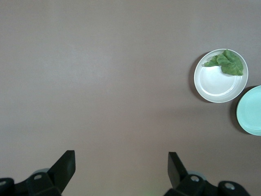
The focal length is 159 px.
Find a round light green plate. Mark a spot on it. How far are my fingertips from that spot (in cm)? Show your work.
Where the fingertips would meet: pixel (121, 159), depth: about 16.4 cm
Round light green plate: pixel (251, 111), depth: about 61.0 cm
Ahead = object depth - fingertip depth = 61.0 - 16.4 = 44.6 cm
Right of the fingertips: about 47.4 cm
Down from the fingertips: about -1.7 cm
Distance = sqrt(ahead^2 + right^2 + down^2) = sqrt(44.6^2 + 47.4^2 + (-1.7)^2) = 65.1 cm
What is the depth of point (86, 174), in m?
0.676
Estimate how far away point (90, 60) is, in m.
0.605
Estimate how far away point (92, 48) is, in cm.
59.9
